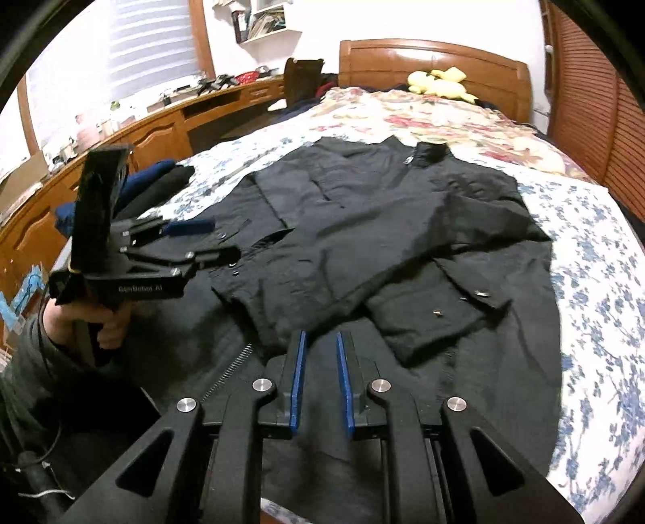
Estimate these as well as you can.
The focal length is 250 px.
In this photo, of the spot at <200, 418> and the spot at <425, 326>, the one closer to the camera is the spot at <200, 418>.
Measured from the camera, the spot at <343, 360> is 0.092 m away.
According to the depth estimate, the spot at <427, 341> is 0.145 m from the camera.
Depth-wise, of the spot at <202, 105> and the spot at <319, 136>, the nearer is the spot at <319, 136>.
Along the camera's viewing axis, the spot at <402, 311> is 0.165 m out.
